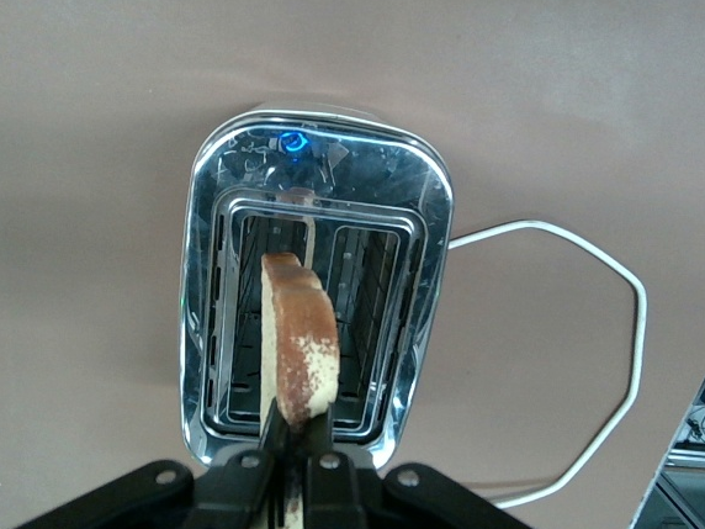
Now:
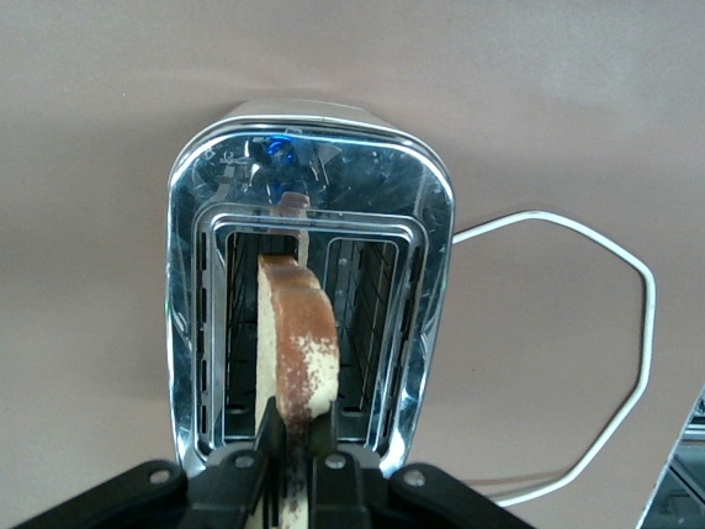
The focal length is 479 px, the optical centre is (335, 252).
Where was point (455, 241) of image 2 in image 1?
[454, 244]
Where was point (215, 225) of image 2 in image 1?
[232, 208]
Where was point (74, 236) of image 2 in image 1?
[94, 221]
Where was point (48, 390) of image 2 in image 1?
[59, 369]
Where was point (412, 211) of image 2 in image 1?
[414, 205]
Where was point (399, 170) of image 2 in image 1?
[404, 166]
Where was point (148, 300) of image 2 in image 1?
[160, 287]
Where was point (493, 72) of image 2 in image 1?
[497, 86]
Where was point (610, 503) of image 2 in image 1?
[598, 514]
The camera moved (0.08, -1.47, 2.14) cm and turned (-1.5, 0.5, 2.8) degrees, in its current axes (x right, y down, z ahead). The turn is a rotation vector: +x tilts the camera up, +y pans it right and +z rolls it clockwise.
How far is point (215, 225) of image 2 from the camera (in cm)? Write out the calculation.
Same point in image 1: (232, 208)
Lens distortion: small
With the camera's turn undone = (232, 208) rotated by (1.5, -0.5, -2.8) degrees = (225, 200)
Shift in y = 200 - 225 = -25 px
Pixels from centre = 200 - 252 = -52 px
Depth = (focal length * move down - pixels from centre * move ahead) / shift = (479 * (-1.47) - (-52) * 2.14) / (-25) = (-704.13 - (-111.28)) / (-25) = -592.85 / (-25) = 23.7 cm
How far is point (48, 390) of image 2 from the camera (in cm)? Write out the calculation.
Same point in image 1: (59, 369)
Lens distortion: small
With the camera's turn undone = (59, 369) rotated by (1.5, -0.5, -2.8) degrees = (61, 370)
Shift in y = 370 - 390 = -20 px
Pixels from centre = 370 - 252 = 118 px
Depth = (focal length * move down - pixels from centre * move ahead) / shift = (479 * (-1.47) - 118 * 2.14) / (-20) = (-704.13 - 252.52) / (-20) = -956.65 / (-20) = 47.8 cm
